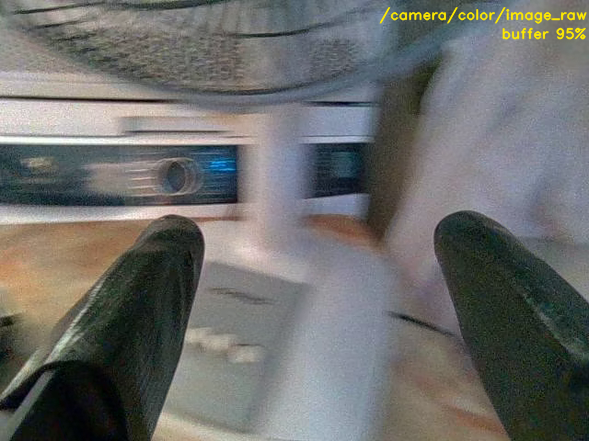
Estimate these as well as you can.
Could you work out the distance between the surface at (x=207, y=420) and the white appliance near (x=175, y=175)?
0.361 metres
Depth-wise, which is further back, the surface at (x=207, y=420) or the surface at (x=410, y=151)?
the surface at (x=410, y=151)
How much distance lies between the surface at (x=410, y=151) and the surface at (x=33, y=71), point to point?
0.469 metres
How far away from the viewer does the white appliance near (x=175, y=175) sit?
0.516 metres
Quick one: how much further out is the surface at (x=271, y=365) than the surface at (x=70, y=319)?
0.192 metres
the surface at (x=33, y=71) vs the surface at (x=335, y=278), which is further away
the surface at (x=33, y=71)
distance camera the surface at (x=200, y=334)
0.267 metres
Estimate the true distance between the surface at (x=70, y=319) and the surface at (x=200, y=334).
0.218 metres
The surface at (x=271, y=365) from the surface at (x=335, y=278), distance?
0.108 metres
